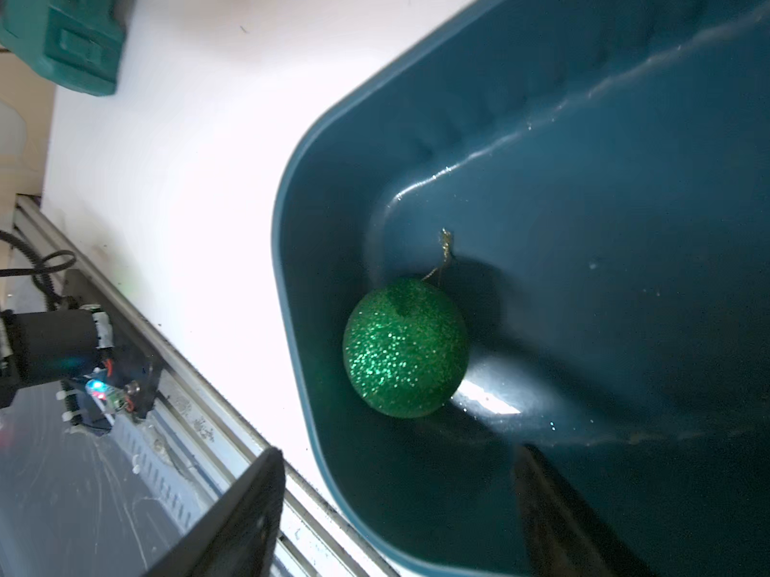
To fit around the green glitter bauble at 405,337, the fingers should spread 5.6 centimetres.
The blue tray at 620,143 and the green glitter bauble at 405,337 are 12.0 centimetres apart.
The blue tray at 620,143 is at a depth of 13.8 centimetres.
